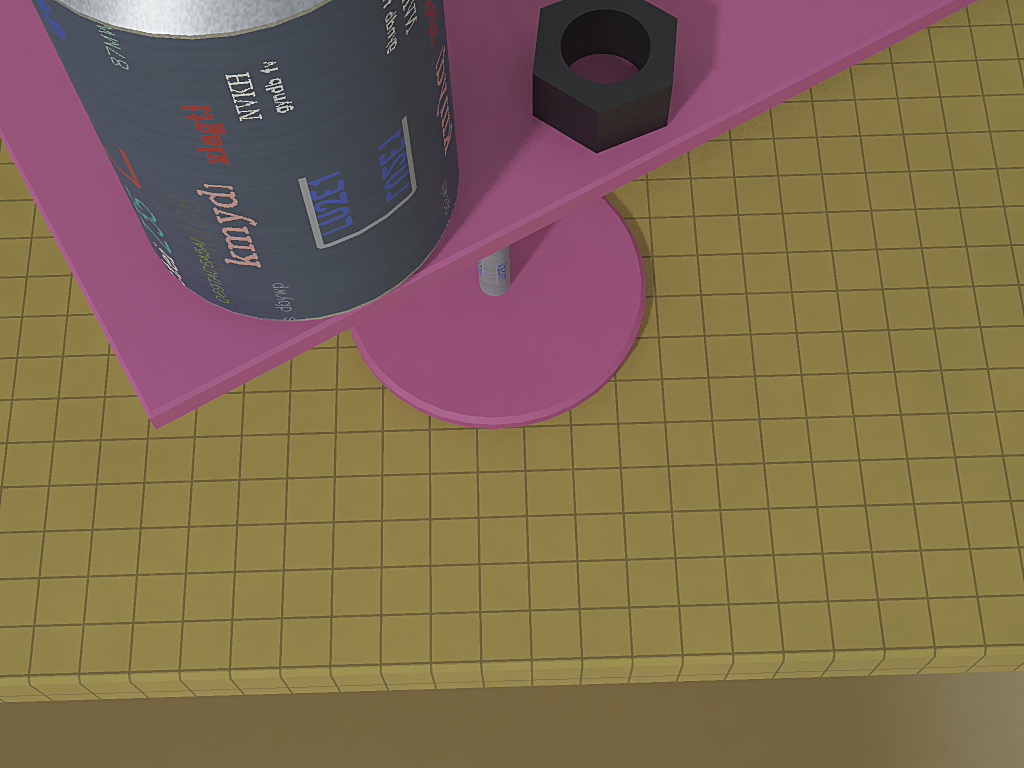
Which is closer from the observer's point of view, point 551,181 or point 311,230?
point 311,230

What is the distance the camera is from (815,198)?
57.5 cm

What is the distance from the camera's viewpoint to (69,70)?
26.5cm

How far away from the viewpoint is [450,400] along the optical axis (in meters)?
0.534

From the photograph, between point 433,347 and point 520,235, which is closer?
point 520,235

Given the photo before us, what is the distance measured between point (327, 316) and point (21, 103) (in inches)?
3.88

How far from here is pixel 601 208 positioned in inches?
22.25

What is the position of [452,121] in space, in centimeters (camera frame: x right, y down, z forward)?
(-1.3, -5.6, 31.6)

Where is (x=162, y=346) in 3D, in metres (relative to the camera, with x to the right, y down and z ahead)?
(-0.078, -0.008, 0.329)

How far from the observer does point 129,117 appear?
26.1cm

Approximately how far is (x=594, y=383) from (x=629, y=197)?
0.278ft

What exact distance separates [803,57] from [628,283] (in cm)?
20.1

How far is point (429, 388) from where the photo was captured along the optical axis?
53.6 centimetres

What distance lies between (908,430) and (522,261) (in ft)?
0.509

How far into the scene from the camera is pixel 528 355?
54.0 centimetres

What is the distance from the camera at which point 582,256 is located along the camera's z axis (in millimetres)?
557

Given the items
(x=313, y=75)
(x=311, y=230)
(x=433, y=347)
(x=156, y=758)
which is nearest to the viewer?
(x=313, y=75)
